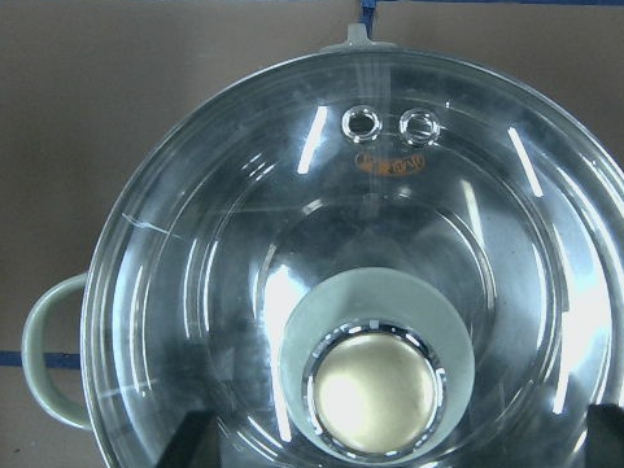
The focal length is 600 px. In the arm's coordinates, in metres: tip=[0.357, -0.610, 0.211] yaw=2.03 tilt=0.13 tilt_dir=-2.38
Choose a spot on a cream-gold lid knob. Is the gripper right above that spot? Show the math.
Cream-gold lid knob: pixel (375, 394)
Where the gripper would land: (396, 397)
Offset right in the picture: about -0.006 m
Offset up in the picture: about 0.001 m
Picture right, in the arm's axes = (cos(yaw), sin(yaw)) = (cos(2.03), sin(2.03)) = (-0.443, 0.896)
Picture up, in the arm's axes = (-sin(yaw), cos(yaw)) = (-0.896, -0.443)
Move = offset right * picture right + offset up * picture up = -0.006 * (-0.443, 0.896) + 0.001 * (-0.896, -0.443) = (0.002, -0.006) m
New position = tip + move = (0.357, -0.610) + (0.002, -0.006) = (0.359, -0.616) m
Length of the move = sqrt(0.002^2 + (-0.006)^2) = 0.006 m
Lined up (within 0.02 m)? 0.006 < 0.02, so yes
